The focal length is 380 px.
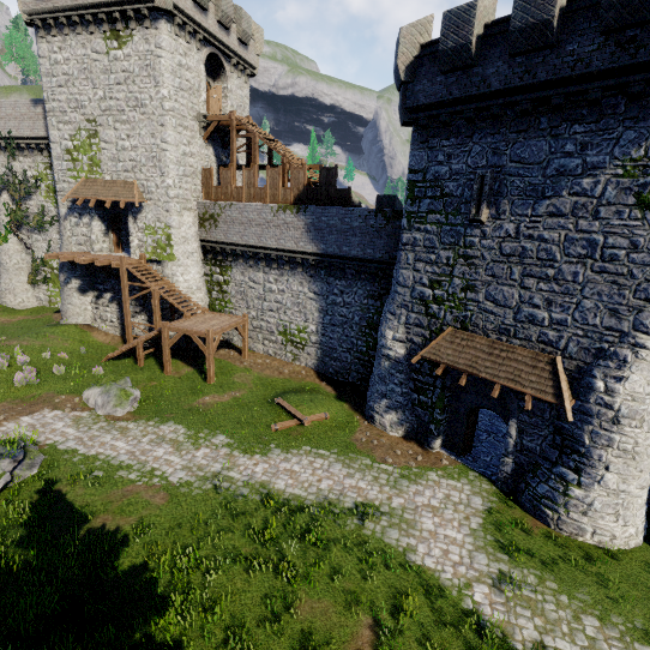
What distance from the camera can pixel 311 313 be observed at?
2391 cm

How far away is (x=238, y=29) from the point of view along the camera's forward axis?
27663mm

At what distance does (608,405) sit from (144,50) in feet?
95.5

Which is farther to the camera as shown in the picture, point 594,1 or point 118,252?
point 118,252

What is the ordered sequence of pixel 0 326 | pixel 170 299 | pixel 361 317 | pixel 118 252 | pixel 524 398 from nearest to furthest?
pixel 524 398, pixel 361 317, pixel 170 299, pixel 118 252, pixel 0 326

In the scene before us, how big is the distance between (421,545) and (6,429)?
18164 millimetres

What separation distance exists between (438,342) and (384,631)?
10.1 meters

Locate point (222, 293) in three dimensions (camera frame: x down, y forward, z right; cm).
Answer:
(-228, 2801, -736)

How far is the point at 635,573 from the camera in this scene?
37.3 ft

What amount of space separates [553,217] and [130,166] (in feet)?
80.7

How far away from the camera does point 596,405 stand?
39.4 ft

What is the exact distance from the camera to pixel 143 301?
2708 cm

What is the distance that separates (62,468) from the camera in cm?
1503

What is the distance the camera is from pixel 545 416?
1360cm

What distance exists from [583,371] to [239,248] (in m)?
20.5

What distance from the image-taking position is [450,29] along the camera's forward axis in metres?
13.4

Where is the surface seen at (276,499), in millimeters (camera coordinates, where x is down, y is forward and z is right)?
(6213, 13588, -1706)

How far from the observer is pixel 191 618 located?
31.7ft

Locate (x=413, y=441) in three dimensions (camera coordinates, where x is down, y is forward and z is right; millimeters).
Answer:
(5540, 17936, 4197)

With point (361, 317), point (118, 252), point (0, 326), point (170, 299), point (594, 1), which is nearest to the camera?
point (594, 1)

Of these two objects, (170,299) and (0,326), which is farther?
(0,326)

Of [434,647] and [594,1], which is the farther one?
[594,1]

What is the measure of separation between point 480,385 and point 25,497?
17.3 m
